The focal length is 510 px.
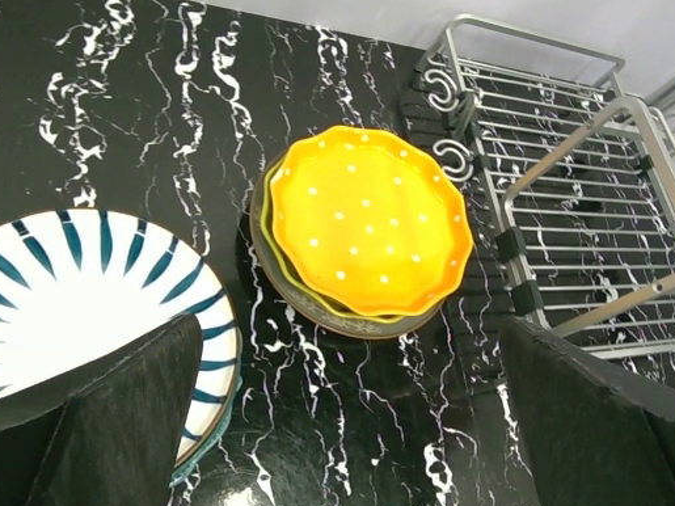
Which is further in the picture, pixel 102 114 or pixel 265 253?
pixel 102 114

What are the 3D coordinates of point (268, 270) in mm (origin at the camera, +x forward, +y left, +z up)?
(438, 59, -15)

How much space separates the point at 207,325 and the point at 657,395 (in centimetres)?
34.5

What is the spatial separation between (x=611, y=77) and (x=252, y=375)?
67.4cm

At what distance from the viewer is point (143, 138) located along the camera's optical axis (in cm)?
48.8

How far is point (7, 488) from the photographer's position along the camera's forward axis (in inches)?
2.67

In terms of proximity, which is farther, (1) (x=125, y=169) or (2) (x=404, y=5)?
(2) (x=404, y=5)

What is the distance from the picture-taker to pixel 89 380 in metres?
0.10

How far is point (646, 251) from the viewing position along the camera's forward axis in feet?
2.28

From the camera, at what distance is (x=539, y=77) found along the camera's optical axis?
765mm

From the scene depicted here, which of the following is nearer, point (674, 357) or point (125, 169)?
point (125, 169)

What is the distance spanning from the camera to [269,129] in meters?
0.55

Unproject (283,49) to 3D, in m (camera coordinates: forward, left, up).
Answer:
(0.601, 0.062, 0.237)

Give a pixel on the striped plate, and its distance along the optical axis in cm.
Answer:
(57, 300), 36.1 cm

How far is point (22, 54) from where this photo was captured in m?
0.48

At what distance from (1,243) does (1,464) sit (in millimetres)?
342

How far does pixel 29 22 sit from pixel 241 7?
0.22 metres

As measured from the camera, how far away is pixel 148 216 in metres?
0.46
